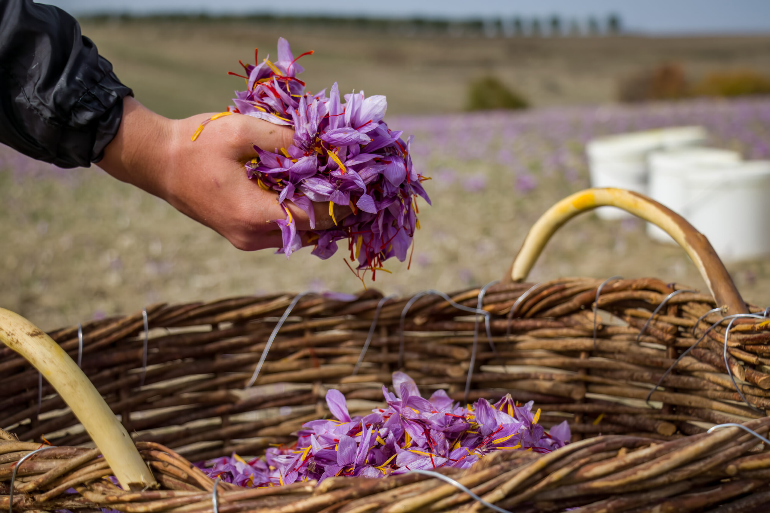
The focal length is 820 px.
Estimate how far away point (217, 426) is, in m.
0.86
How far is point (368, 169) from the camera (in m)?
0.63
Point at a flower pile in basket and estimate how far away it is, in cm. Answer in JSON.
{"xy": [395, 440], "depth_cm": 66.4}
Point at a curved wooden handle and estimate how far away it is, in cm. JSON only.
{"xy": [642, 212], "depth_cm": 73.6}
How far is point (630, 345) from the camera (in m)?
0.79
